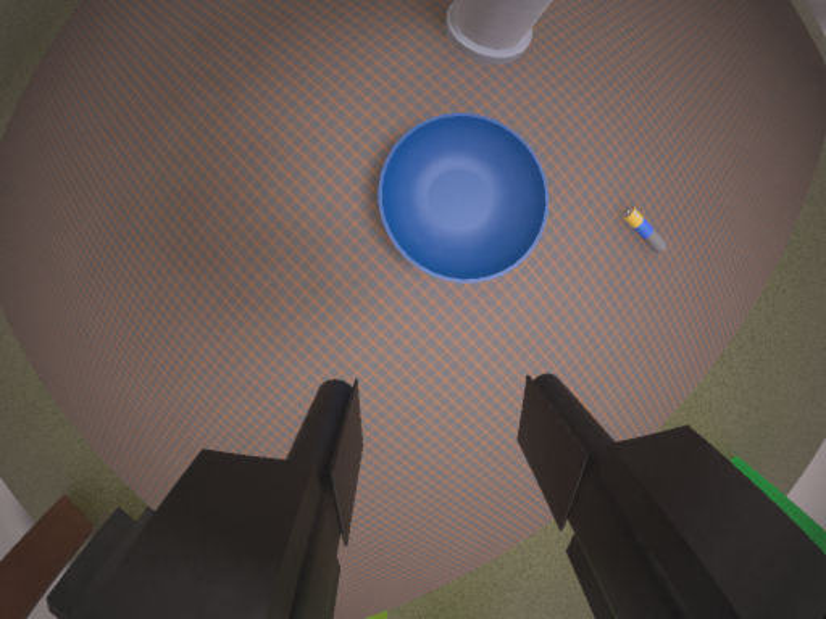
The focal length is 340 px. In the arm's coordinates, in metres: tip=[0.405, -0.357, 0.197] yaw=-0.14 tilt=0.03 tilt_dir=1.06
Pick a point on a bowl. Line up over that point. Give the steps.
Bowl: at (463, 197)
Spot straight below the gripper: (412, 283)
Error right in the picture ~ 0.049 m
Error up in the picture ~ 0.083 m
Picture right, in the arm's axes = (cos(yaw), sin(yaw)) = (cos(-0.14), sin(-0.14)) = (0.990, -0.140)
Picture up, in the arm's axes = (-sin(yaw), cos(yaw)) = (0.140, 0.990)
Move = error right * picture right + error up * picture up = 0.049 * (0.990, -0.140) + 0.083 * (0.140, 0.990) = (0.060, 0.075) m
New position = tip + move = (0.405, -0.357) + (0.060, 0.075) = (0.465, -0.282) m
Distance to move = sqrt(0.060**2 + 0.075**2) = 0.096 m
Lined up to begin with (within 0.02 m)? 0.096 >= 0.02, so no
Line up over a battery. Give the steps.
Battery: at (644, 229)
Spot straight below the gripper: (412, 283)
Error right in the picture ~ 0.254 m
Error up in the picture ~ 0.063 m
Picture right, in the arm's axes = (cos(yaw), sin(yaw)) = (cos(-0.14), sin(-0.14)) = (0.990, -0.140)
Picture up, in the arm's axes = (-sin(yaw), cos(yaw)) = (0.140, 0.990)
Move = error right * picture right + error up * picture up = 0.254 * (0.990, -0.140) + 0.063 * (0.140, 0.990) = (0.260, 0.027) m
New position = tip + move = (0.405, -0.357) + (0.260, 0.027) = (0.665, -0.330) m
Distance to move = sqrt(0.260**2 + 0.027**2) = 0.261 m
Lined up to begin with (within 0.02 m)? 0.261 >= 0.02, so no
